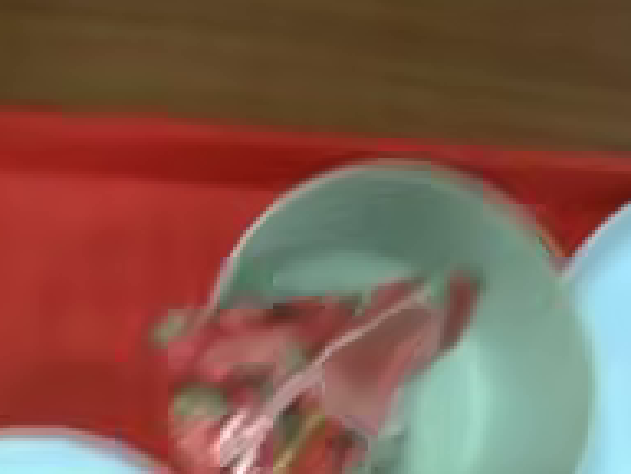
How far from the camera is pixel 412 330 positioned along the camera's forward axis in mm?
329

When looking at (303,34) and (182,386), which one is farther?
(303,34)

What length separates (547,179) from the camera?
390 millimetres

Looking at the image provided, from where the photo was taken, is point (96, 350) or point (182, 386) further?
point (96, 350)

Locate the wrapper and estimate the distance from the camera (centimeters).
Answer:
(317, 373), 30.1 centimeters

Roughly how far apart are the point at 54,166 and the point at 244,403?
0.104 metres

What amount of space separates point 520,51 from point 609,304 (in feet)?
0.321

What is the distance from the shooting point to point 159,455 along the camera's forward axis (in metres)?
0.319

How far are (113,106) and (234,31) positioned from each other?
5.2 cm

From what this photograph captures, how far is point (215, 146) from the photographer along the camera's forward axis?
0.345m

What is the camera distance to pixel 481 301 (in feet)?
1.145

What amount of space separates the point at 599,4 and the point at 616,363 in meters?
0.139

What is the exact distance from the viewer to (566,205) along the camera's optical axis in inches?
15.66

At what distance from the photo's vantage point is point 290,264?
321 mm

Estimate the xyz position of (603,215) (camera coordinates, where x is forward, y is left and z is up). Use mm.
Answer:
(403, -102, 7)

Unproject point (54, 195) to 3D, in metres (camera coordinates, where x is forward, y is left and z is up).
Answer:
(0.332, 0.083, 0.013)

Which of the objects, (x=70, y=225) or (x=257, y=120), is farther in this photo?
(x=257, y=120)

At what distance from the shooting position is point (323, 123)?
37.4 cm
